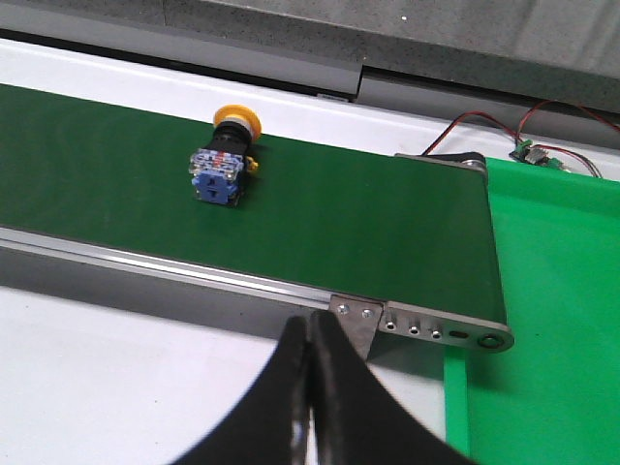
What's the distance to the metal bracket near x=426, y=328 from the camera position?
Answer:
Approximately 30.0cm
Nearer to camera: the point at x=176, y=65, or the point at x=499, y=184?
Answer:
The point at x=499, y=184
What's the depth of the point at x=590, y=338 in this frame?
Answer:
Approximately 37.3cm
